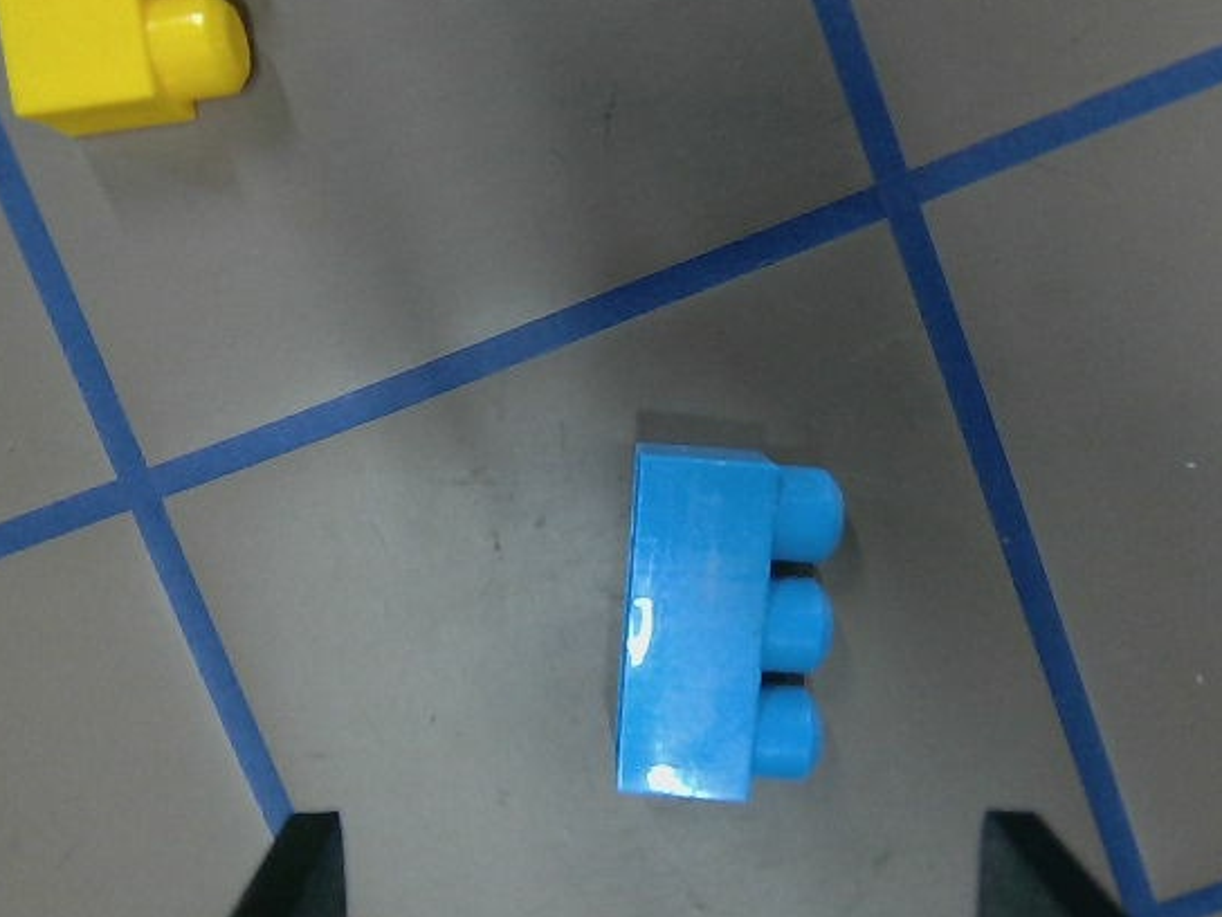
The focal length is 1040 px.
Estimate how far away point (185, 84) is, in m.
0.277
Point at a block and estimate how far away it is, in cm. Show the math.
Location: (708, 722)
Edge pixels: (717, 798), (742, 450)
Span in the image = √((742 − 717)² + (798 − 450)²) = 349 px
True span ≈ 9.7 cm
Depth = focal length × true span ÷ span in the image = 1040 × 9.7 ÷ 349 = 28.9 cm
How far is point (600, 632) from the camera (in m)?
0.318
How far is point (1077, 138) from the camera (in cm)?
29.6
